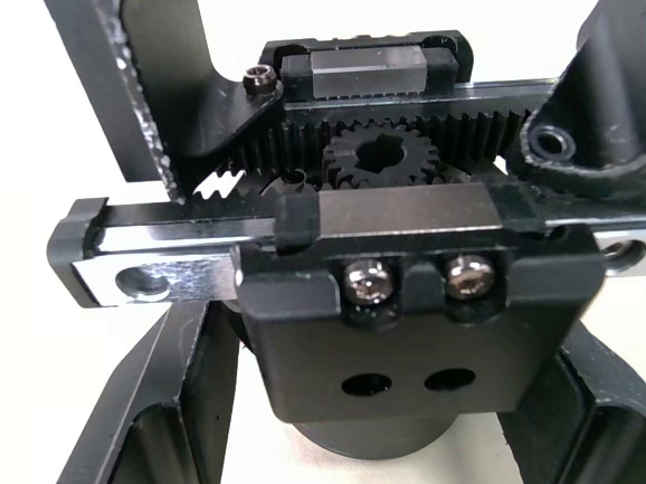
Find the real distance, not the image one, between the surface at x=362, y=131 and the surface at x=358, y=77. Answer in cm. A rough figure will do. 1 cm
Next, the distance between the surface at x=547, y=466 and the surface at x=475, y=124. Answer in cm. A rough figure will do. 5 cm
Looking at this photo, what's the depth of the surface at x=547, y=466? Answer in cm. A rough figure will do. 7 cm
How far is it from the surface at x=463, y=111 over to the surface at x=454, y=454? Answer in cm. A rough figure will do. 7 cm
Depth to the surface at x=463, y=111, please. Answer in cm. A rough figure will do. 7 cm
Is it more than 13 cm from the camera to the surface at x=454, y=454? No
